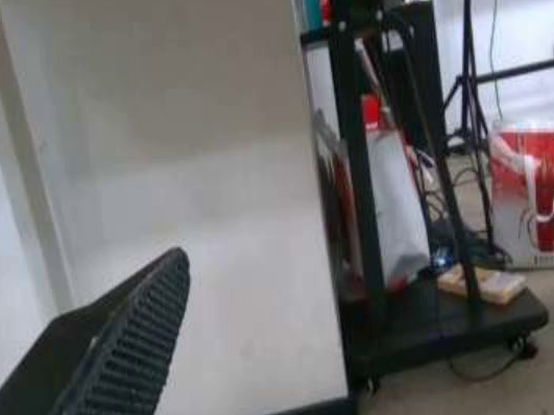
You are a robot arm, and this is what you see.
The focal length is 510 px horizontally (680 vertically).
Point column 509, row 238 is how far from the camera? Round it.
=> about 53 inches
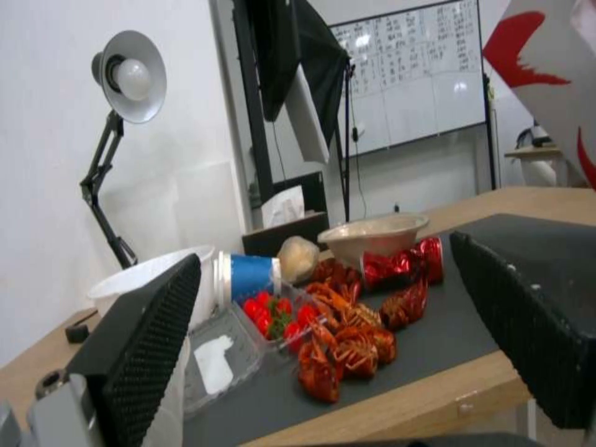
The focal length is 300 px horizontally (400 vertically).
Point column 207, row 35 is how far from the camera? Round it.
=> about 33 inches
